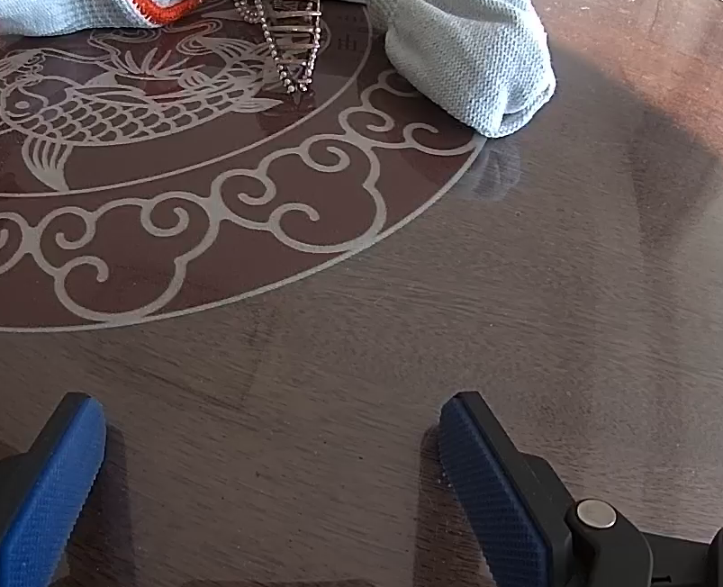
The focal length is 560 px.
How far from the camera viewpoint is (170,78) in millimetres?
194

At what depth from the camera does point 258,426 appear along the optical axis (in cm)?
12.5

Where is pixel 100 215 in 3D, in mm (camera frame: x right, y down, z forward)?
(-78, -23, 152)

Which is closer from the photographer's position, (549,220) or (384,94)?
(549,220)

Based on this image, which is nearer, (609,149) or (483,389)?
(483,389)

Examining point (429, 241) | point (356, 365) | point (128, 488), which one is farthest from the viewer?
point (429, 241)

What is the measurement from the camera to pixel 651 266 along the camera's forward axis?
6.65 inches

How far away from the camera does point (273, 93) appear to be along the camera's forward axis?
0.19 metres

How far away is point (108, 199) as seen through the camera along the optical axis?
15.6cm

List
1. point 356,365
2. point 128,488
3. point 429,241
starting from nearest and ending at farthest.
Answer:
1. point 128,488
2. point 356,365
3. point 429,241

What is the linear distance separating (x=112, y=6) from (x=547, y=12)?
224mm

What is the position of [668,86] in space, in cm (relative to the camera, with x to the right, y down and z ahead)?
(16.4, -10.1, 24.2)

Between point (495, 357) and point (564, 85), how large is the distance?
145 mm

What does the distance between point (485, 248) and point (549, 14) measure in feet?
0.61

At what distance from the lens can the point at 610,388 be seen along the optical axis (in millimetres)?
142

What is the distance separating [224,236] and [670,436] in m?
0.14

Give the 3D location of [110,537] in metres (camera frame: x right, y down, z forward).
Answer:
(-0.052, 0.054, 0.104)

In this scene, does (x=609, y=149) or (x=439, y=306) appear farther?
(x=609, y=149)

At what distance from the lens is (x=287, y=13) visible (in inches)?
7.29

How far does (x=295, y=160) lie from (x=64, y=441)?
0.380 feet

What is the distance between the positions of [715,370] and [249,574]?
0.14 metres

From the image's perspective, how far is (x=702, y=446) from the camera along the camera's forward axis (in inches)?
5.28

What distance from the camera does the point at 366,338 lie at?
14.2 cm
